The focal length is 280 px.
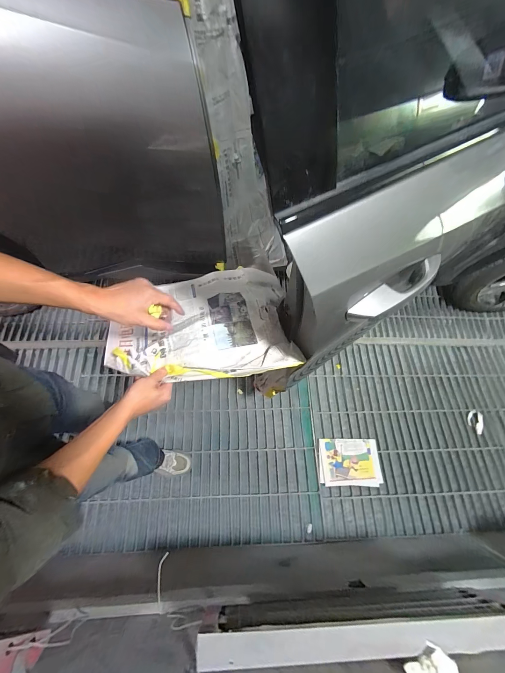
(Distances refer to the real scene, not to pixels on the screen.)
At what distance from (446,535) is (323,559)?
56.7 centimetres

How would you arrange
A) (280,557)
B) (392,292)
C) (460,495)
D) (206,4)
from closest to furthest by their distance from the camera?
(392,292) → (206,4) → (280,557) → (460,495)

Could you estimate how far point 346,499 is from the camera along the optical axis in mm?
1217

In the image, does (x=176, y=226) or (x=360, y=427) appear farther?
(x=360, y=427)

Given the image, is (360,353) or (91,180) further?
(360,353)

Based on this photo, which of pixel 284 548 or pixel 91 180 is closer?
pixel 91 180

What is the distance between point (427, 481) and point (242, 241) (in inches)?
53.54

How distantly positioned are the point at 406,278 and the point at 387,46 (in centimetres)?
142.6

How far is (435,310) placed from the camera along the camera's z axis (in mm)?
1685

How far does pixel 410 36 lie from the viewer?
1190 millimetres

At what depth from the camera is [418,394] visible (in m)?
1.430

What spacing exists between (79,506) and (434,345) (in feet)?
6.300

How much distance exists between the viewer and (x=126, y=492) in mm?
1204

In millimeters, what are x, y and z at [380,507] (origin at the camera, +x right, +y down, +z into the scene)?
(562, 751, 1213)

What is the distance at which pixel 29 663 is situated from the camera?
0.536 meters

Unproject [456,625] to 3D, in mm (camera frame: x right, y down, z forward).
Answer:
(349, 495, 474)

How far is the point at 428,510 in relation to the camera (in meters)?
1.221

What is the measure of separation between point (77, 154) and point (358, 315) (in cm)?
90.3

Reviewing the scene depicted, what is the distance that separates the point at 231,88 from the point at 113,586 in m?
1.419

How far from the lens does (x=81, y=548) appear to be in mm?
1086

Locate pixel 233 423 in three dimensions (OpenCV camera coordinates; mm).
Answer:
(-90, 414, 1320)

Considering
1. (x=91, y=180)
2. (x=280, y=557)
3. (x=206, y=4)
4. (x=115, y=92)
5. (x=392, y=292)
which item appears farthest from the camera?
(x=280, y=557)

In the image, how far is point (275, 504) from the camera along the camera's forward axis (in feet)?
3.941
